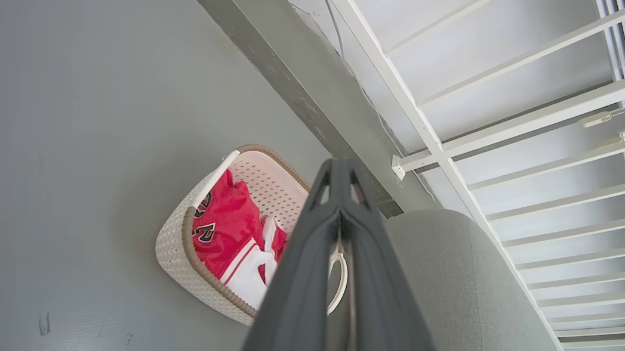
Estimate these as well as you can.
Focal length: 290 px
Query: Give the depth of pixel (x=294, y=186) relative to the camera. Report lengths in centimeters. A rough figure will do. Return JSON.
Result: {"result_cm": 53}
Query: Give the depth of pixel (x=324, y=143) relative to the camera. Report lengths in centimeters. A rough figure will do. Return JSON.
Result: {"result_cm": 84}
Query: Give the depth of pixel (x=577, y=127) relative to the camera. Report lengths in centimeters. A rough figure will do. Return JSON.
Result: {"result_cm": 91}
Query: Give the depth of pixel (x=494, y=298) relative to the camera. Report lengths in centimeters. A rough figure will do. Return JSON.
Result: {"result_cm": 55}
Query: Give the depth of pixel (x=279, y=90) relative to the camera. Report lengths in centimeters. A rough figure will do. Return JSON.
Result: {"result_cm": 76}
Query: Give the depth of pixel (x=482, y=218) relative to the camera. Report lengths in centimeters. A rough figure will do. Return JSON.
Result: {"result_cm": 108}
